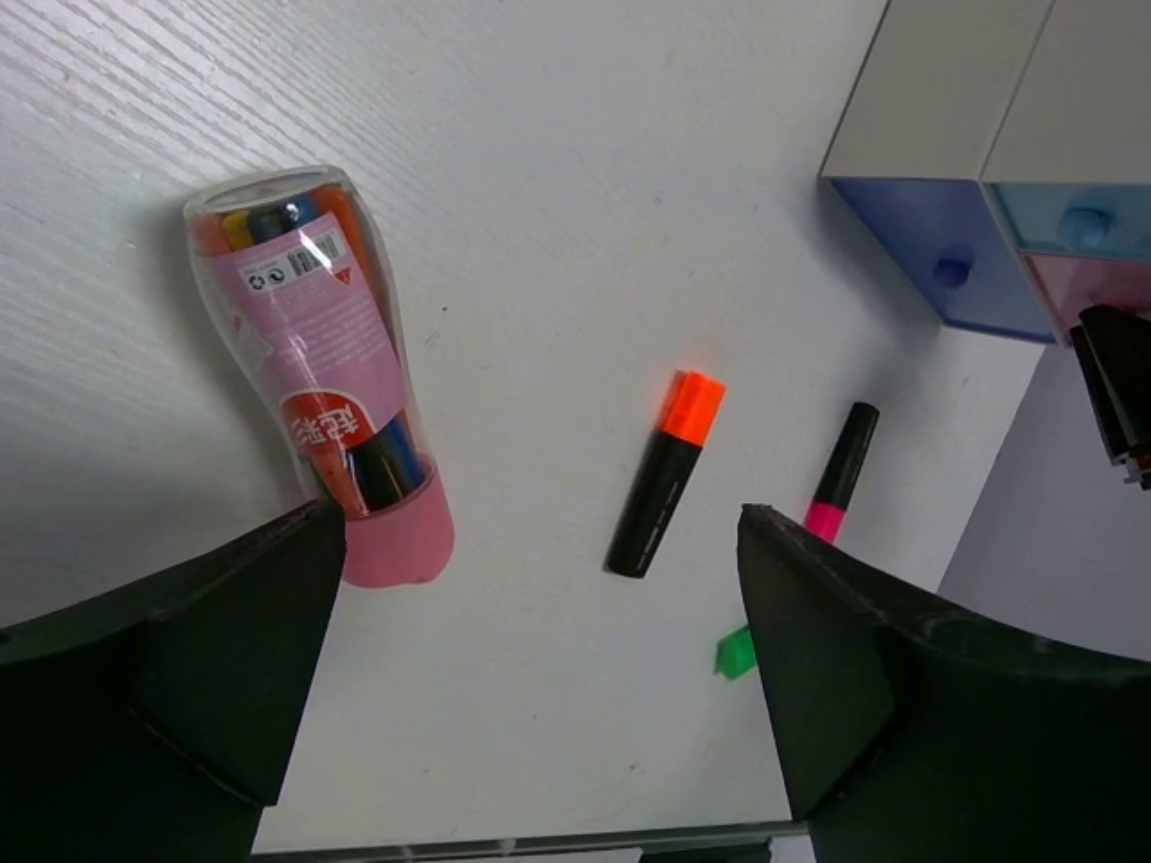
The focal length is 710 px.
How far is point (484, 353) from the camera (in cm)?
26.8
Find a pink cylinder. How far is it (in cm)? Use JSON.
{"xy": [333, 387], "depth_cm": 18.8}
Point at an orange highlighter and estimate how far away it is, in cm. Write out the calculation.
Location: (664, 471)
Edges: (625, 577), (703, 374)
Apparent span = sqrt((703 - 625)**2 + (577 - 374)**2) = 217 px
Actual span ~ 10.5 cm
Distance from the camera = focal length * actual span / apparent span = 710 * 10.5 / 217 = 34.4 cm
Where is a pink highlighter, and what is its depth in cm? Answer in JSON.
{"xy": [838, 471], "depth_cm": 46.7}
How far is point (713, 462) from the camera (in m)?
0.39
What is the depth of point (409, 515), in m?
0.22
